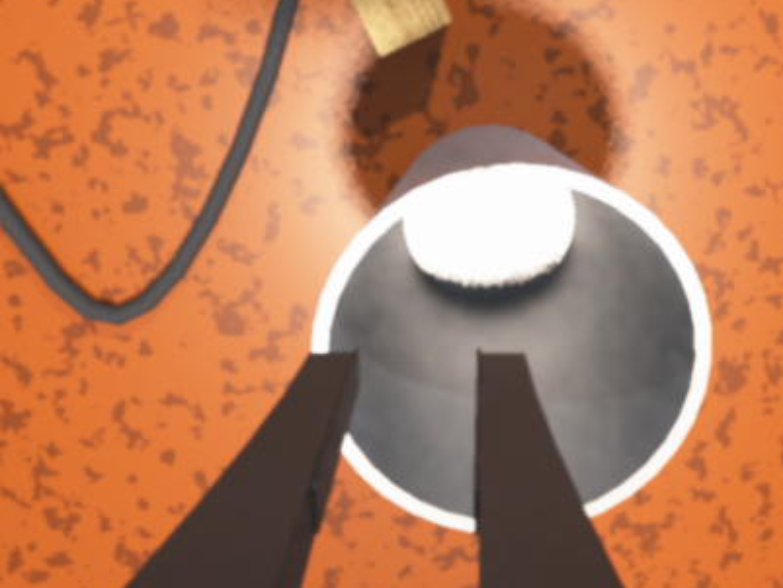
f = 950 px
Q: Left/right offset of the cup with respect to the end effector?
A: From here, 2.2 cm to the right.
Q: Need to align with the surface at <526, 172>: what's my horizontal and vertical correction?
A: The move is 1.8 cm to the right and 1.4 cm up.
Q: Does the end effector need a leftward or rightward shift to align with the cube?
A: Confirmed: left.
